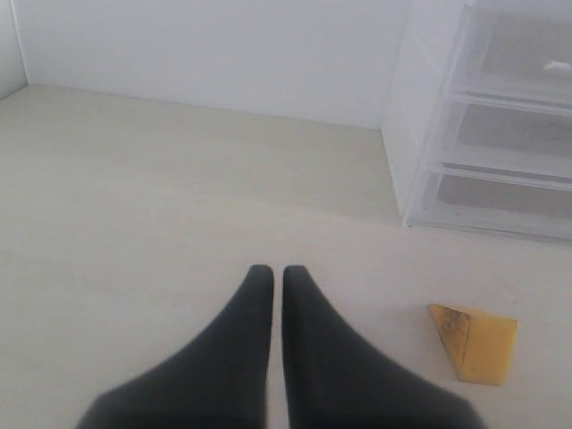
1. Along the viewing direction, how far away is pixel (18, 268) (centimeters)? Tell me briefly.
The depth is 37.3 centimetres.
2. Please report the distance between the lens and pixel (371, 45). Answer in centimeters. Tell me briefly.
Somewhere near 60.9 centimetres.
3. Report the depth value at pixel (174, 264). Answer in centimeters. Tell me briefly.
It's about 39.5 centimetres away.
